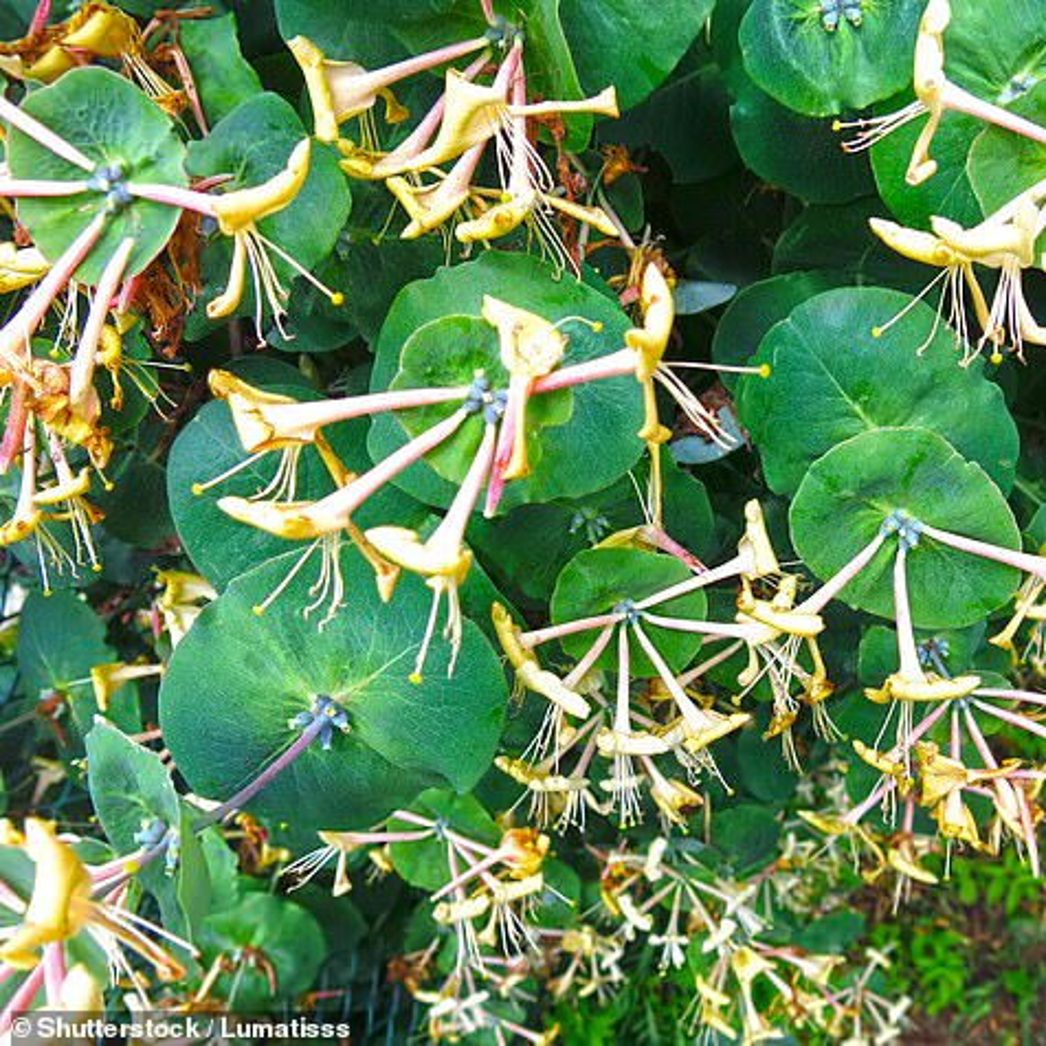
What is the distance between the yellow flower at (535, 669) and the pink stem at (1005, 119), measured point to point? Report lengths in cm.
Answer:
Around 15.7cm
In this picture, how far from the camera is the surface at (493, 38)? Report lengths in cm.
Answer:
Around 33.9cm
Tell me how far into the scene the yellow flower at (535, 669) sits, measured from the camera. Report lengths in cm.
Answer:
Around 35.0cm
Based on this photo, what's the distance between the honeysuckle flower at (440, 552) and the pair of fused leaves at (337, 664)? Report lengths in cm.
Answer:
Around 9.4cm
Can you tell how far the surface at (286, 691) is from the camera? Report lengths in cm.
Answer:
Around 38.1cm
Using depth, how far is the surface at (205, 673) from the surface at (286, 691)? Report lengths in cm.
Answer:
Around 2.0cm
